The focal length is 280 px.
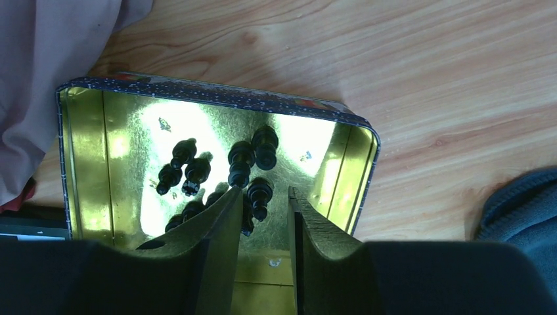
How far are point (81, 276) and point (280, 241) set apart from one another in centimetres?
21.5

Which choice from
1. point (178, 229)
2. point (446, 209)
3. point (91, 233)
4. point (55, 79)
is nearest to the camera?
point (178, 229)

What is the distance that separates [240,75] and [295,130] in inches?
2.09

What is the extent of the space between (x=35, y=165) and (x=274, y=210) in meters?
0.153

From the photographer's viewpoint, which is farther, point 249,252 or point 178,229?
point 249,252

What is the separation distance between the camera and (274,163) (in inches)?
7.15

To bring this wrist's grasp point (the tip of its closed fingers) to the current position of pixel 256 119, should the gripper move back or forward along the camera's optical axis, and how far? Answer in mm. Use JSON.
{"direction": "forward", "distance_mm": 47}

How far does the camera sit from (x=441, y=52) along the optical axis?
188 millimetres

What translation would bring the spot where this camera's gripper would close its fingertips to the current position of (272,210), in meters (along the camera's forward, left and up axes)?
(0.076, -0.004, -0.024)

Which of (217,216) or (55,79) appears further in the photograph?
(55,79)

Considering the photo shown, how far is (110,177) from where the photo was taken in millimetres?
207

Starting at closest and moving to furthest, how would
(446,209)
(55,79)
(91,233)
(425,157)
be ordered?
(55,79)
(91,233)
(425,157)
(446,209)

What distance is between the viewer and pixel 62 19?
0.424 ft

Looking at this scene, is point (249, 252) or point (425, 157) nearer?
point (425, 157)

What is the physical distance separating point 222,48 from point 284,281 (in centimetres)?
20.1

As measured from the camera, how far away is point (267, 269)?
0.247 metres

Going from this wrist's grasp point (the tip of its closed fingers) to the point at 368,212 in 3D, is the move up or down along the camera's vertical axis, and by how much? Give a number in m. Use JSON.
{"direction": "down", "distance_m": 0.027}

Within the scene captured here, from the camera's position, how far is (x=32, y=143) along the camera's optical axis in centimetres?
14.7

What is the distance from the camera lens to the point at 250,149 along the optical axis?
0.649ft

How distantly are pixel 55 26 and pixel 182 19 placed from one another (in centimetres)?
6.6

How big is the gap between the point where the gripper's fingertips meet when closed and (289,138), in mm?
64

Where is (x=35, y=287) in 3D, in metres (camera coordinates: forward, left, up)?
(0.030, 0.026, -0.014)

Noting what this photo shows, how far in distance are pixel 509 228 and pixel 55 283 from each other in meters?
0.275

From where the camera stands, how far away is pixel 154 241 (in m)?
0.077

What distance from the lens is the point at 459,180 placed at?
0.227 meters

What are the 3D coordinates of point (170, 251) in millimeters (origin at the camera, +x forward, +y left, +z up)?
(66, 25, -22)

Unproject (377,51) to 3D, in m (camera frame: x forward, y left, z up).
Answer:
(0.185, -0.067, 0.069)
